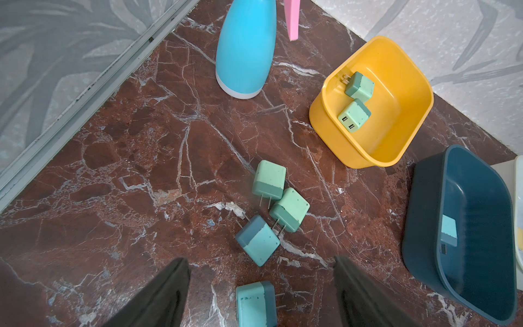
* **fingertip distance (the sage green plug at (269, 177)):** 16.6 centimeters
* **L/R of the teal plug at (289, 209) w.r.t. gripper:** right
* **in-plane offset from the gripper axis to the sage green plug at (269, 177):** right 1.4 centimeters / down 4.7 centimeters
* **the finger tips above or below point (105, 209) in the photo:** below
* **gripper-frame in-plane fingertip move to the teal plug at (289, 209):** right 4.1 centimeters / down 8.1 centimeters
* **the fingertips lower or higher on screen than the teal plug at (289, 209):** lower
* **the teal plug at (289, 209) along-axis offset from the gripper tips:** 13.7 centimeters
